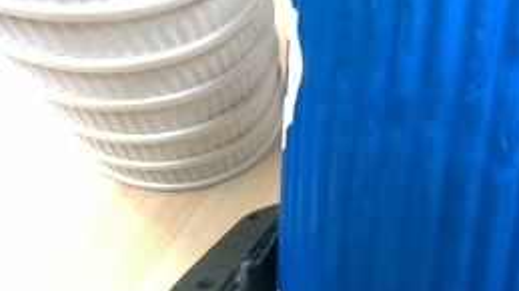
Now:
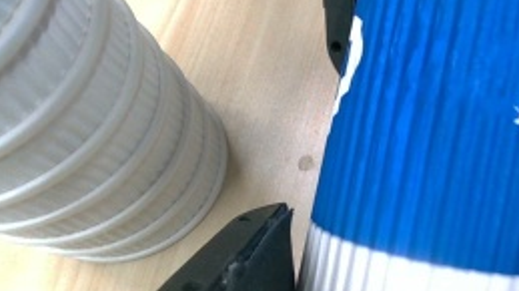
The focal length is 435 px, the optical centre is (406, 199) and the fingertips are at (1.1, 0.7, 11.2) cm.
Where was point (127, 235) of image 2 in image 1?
[171, 158]
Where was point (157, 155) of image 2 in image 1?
[241, 85]
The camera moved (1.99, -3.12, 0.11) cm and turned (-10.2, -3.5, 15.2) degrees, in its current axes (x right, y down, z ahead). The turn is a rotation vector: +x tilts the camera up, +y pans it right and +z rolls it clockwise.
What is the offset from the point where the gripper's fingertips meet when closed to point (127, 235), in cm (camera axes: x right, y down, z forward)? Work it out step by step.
Match in image 1: (171, 158)
Lens distortion: small
With the camera's turn undone = (171, 158) rotated by (10.2, 3.5, -15.2) degrees = (187, 141)
Parallax in y = 141 - 235 = -94 px
Pixels from centre = 141 - 199 = -58 px
Depth = (focal length * move down - pixels from centre * move ahead) / parallax = (435 * (-3.12) - (-58) * 0.11) / (-94) = (-1357.2 - (-6.38)) / (-94) = -1350.82 / (-94) = 14.4 cm
Right of the camera = (x - centre x) * depth / focal length = (127 - 406) * 14.4 / 435 = -9.2 cm
Down from the camera = (y - centre y) * depth / focal length = (235 - 199) * 14.4 / 435 = 1.2 cm
From the fingertips = (right, down, depth) - fingertips = (-9.2, 1.2, 14.4) - (1.1, 0.7, 11.2) = (-10.3, 0.5, 3.2) cm
Would closing now pinch that exact spot? no
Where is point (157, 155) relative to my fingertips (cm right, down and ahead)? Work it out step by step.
Match in image 1: (241, 85)
Lens distortion: small
With the camera's turn undone = (241, 85) rotated by (10.2, 3.5, -15.2) degrees = (227, 49)
Parallax in y = 49 - 155 = -106 px
Pixels from centre = 49 - 199 = -150 px
Depth = (focal length * move down - pixels from centre * move ahead) / parallax = (435 * (-3.12) - (-150) * 0.11) / (-106) = (-1357.2 - (-16.5)) / (-106) = -1340.7 / (-106) = 12.6 cm
Right of the camera = (x - centre x) * depth / focal length = (157 - 406) * 12.6 / 435 = -7.2 cm
Down from the camera = (y - centre y) * depth / focal length = (155 - 199) * 12.6 / 435 = -1.3 cm
From the fingertips = (right, down, depth) - fingertips = (-7.2, -1.3, 12.6) - (1.1, 0.7, 11.2) = (-8.3, -2.0, 1.4) cm
Would closing now pinch that exact spot? no
